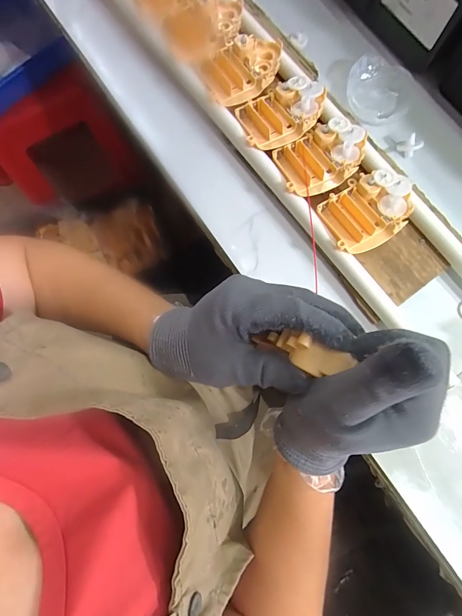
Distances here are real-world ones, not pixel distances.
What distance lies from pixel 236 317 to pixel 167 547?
13.9 cm

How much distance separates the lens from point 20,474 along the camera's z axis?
0.550ft

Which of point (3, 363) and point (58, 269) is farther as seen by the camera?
point (58, 269)

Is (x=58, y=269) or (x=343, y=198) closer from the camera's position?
(x=58, y=269)

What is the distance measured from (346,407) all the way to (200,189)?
0.835 m

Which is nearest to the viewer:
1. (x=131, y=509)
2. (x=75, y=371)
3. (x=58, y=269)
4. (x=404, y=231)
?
(x=131, y=509)

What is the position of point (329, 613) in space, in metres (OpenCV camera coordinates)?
(0.133, 0.412, 0.433)

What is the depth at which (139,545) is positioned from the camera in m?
0.177

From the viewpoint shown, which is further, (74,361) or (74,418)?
(74,361)

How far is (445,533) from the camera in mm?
310

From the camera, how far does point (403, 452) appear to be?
1.069ft

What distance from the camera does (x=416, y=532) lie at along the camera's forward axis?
12.73 inches

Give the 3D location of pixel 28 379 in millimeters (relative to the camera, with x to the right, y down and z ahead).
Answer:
(-118, 42, 187)

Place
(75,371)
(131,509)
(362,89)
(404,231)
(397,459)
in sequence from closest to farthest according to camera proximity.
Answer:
1. (131,509)
2. (75,371)
3. (397,459)
4. (404,231)
5. (362,89)

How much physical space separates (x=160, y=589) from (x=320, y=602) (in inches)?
5.74

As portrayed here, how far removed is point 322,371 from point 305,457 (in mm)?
61

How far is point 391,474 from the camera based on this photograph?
320 millimetres

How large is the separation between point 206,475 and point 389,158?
40.6cm

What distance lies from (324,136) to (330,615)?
0.605m

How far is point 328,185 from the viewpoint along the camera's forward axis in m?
0.351

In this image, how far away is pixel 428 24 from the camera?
0.375m

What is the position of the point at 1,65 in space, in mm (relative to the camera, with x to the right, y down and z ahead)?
(-554, -584, 773)

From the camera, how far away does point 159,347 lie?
235 millimetres
